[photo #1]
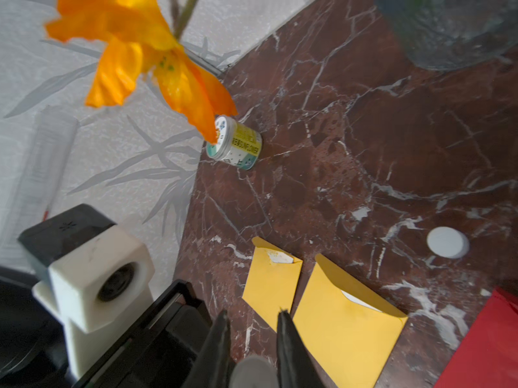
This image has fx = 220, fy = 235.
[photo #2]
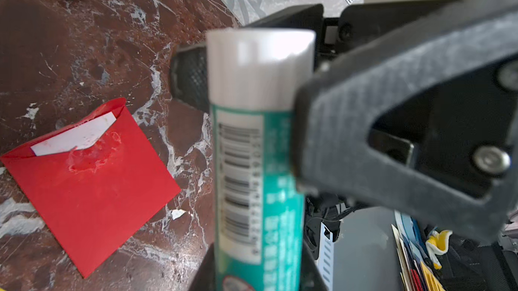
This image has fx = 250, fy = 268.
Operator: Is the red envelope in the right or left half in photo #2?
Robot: Left.
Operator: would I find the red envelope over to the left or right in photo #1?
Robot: Right.
